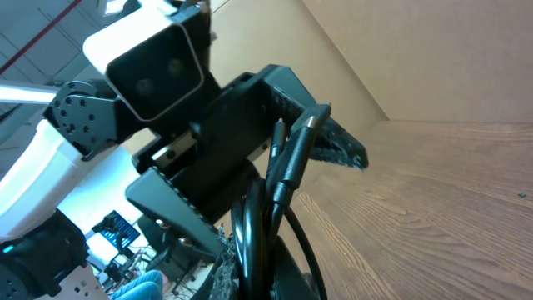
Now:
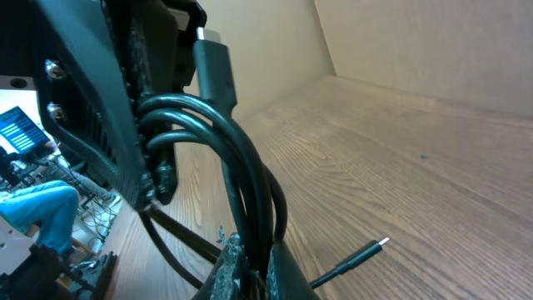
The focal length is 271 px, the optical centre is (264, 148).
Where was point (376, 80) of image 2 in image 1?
[434, 117]
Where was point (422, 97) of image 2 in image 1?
[494, 125]
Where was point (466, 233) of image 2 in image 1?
out of view
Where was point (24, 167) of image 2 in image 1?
[123, 262]
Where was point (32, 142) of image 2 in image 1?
[128, 240]
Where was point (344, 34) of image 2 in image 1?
[386, 83]
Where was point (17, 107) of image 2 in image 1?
[114, 211]
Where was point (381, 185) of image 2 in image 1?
[482, 236]
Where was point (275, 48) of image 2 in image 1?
hidden
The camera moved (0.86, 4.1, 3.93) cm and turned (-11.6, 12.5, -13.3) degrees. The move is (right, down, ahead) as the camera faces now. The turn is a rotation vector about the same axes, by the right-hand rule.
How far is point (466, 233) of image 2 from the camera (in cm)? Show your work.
Match in image 1: out of view, so can't triangulate
Estimated depth ~ 29.9 cm
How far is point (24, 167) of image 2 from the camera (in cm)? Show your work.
Match in image 1: (123, 262)
Lens distortion: small
Corrected for the turn = (123, 262) rotated by (11.6, -12.5, 13.3) degrees = (28, 169)
Disparity in x = 28 - 24 = 4 px, too small to triangulate
Estimated depth ~ 202.7 cm
